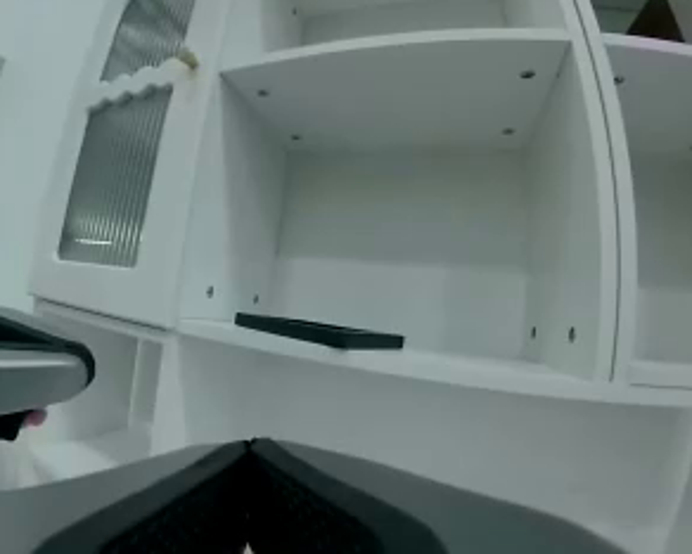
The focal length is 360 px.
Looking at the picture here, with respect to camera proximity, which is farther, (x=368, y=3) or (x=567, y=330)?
(x=368, y=3)

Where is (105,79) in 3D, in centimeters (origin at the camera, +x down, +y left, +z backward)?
(-32.4, 36.9, -44.3)

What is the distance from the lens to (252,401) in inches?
22.09

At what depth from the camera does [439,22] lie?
1.925ft

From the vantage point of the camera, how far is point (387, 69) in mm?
388

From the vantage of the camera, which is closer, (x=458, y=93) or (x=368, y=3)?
(x=458, y=93)

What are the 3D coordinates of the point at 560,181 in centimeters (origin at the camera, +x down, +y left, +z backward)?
(-10.4, -24.4, -38.6)

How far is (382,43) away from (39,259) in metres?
0.560

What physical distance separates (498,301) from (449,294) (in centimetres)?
7.3

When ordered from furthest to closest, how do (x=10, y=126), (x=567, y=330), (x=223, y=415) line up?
(x=10, y=126) → (x=223, y=415) → (x=567, y=330)

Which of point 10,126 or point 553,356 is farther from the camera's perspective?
point 10,126

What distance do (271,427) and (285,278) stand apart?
0.831ft

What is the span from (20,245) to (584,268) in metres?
1.319

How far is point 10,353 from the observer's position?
11.9cm

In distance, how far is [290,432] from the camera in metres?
0.556

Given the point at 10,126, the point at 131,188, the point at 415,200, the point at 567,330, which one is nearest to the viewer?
the point at 567,330

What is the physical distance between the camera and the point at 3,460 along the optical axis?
0.704 metres

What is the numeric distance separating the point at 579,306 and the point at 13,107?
5.972 feet

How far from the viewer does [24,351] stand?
126 mm

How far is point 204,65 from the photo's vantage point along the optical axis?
385 mm

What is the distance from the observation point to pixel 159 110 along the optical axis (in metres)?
0.399

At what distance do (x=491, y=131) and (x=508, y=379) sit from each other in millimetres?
369

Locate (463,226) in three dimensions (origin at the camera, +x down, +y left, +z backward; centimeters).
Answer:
(-7.6, -17.9, -55.0)
